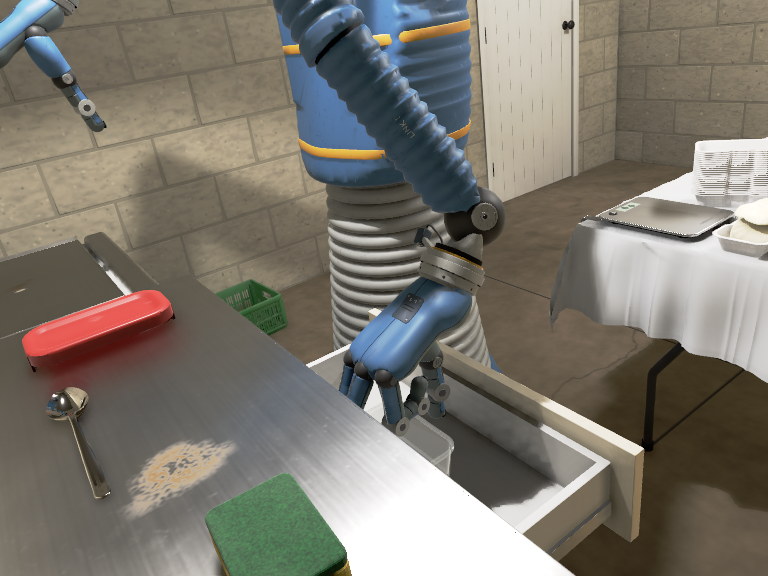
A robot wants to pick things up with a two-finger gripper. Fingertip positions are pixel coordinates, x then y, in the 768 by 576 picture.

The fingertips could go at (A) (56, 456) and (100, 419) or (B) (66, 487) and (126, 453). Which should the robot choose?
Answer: A

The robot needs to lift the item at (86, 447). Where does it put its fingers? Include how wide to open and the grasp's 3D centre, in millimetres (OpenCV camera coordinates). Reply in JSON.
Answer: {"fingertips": [[66, 454], [101, 438]], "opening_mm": 31, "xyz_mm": [-273, 144, 530]}

